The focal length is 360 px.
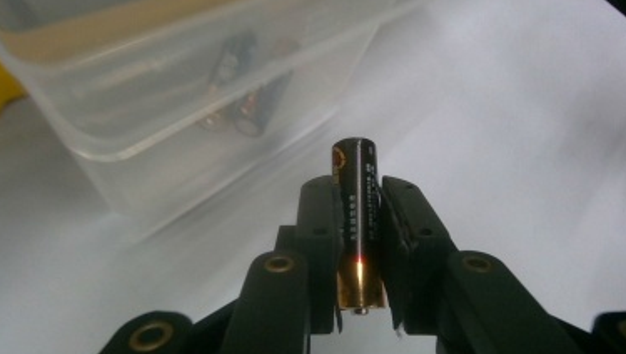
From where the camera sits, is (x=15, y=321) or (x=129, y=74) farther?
(x=15, y=321)

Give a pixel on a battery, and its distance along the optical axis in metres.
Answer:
(356,211), 0.088 metres

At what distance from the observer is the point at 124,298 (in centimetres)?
13.6

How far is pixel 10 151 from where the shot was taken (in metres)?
0.148

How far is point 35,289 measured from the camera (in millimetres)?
130

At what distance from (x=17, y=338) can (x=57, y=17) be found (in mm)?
138

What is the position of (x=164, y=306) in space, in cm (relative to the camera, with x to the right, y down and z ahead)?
(-5.7, 5.0, 13.9)

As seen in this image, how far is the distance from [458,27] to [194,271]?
24.8 centimetres

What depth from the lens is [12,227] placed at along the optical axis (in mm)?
136

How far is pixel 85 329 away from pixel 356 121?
0.155m

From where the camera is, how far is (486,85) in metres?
0.249

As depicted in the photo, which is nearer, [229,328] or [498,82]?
[229,328]

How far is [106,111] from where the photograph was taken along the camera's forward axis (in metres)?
0.061

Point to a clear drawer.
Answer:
(176,94)

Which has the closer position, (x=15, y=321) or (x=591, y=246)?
(x=15, y=321)

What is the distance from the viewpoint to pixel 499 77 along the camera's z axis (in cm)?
25.6

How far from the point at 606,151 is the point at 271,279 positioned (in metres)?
0.290

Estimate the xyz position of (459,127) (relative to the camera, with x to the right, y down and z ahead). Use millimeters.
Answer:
(92, -31, 224)

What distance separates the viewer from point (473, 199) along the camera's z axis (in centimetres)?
20.3
